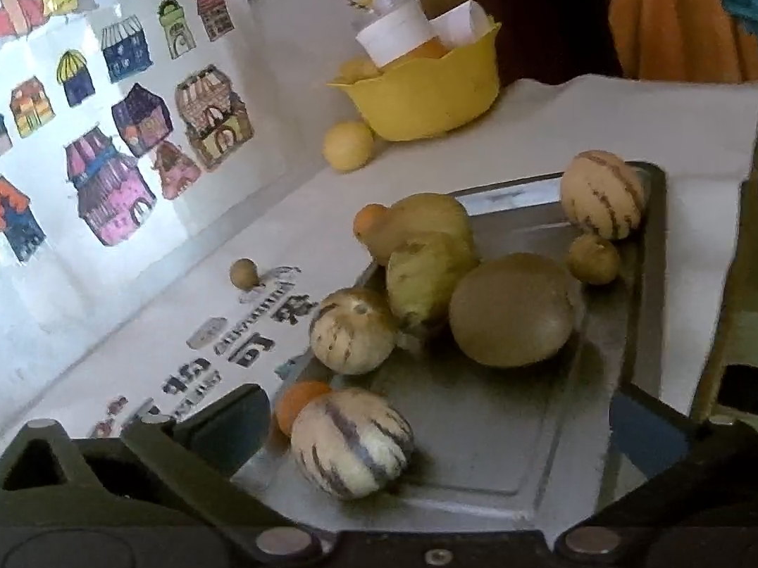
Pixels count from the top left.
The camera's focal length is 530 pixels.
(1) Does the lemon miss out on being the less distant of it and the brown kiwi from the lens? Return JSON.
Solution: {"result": "yes"}
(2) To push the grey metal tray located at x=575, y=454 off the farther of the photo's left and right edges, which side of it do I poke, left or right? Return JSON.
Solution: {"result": "right"}
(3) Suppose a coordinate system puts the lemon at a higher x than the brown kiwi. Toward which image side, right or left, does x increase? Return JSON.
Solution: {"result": "left"}
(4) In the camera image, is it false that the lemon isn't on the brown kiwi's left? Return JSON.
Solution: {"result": "yes"}
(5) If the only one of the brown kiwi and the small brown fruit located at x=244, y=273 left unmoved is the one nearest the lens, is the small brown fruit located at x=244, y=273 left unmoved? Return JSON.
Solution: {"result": "no"}
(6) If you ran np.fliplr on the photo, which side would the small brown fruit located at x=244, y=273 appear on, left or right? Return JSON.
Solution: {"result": "right"}
